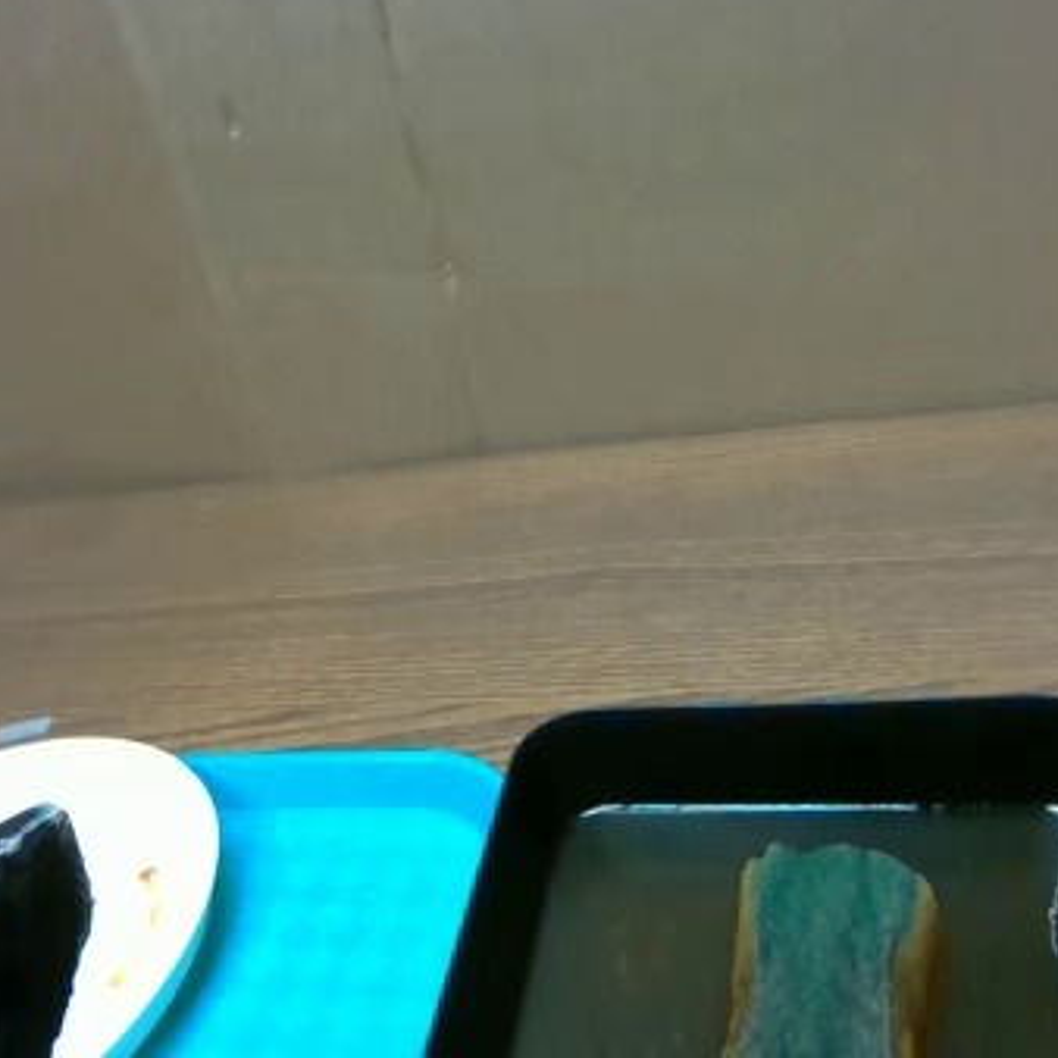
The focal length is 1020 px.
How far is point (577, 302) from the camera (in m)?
0.60
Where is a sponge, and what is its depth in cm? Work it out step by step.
Location: (837, 915)
Edge pixels: (737, 951), (940, 951)
Size in pixels = 940 − 737 = 203 px
Real size ≈ 5.2 cm
Depth = focal length × real size / size in pixels = 1020 × 5.2 / 203 = 26.1 cm
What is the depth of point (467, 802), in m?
0.36
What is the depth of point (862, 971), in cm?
25.1
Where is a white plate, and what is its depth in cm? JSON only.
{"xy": [133, 802], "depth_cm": 37.1}
